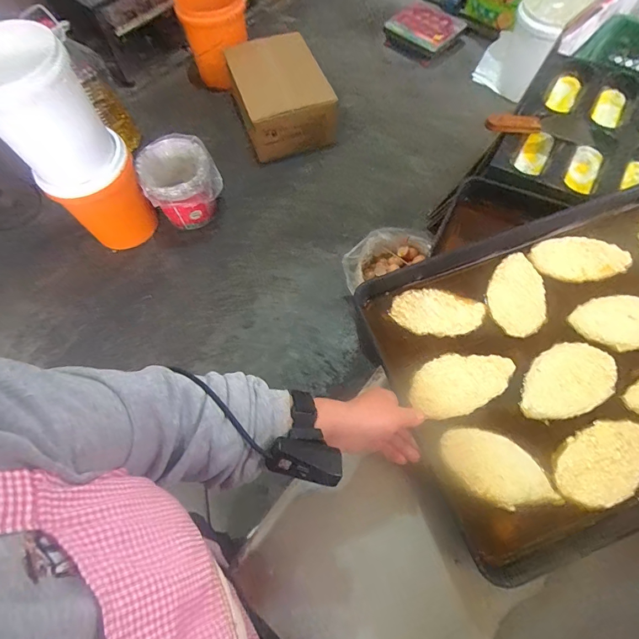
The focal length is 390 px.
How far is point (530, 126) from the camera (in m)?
0.755
